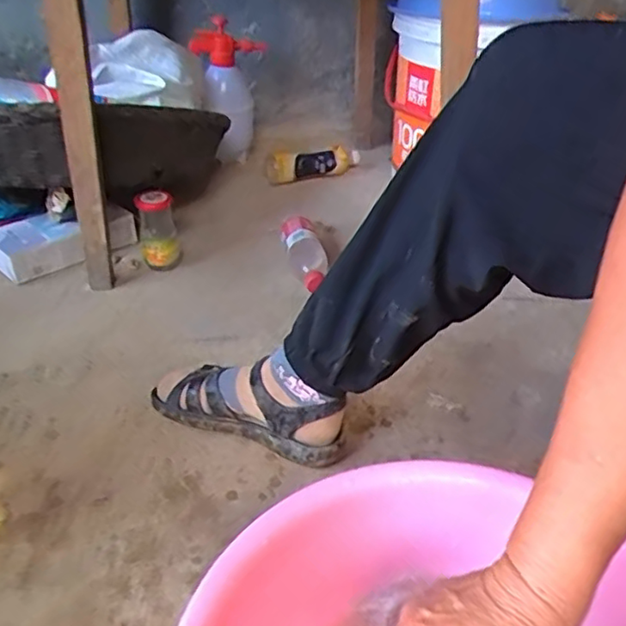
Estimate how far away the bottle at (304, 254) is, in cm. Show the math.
Opposite edges: (287, 218), (319, 284)
True size ≈ 12.1 cm
Apparent size = √((319 - 287)² + (284 - 218)²) = 73 px
Focal length ≈ 620 px
Distance = focal length · true size / apparent size = 620 · 12.1 / 73 = 102.8 cm
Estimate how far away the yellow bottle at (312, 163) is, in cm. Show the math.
Opposite edges: (266, 170), (359, 160)
True size ≈ 20.7 cm
Apparent size = √((359 - 266)² + (170 - 160)²) = 94 px
Distance = focal length · true size / apparent size = 620 · 20.7 / 94 = 136.5 cm
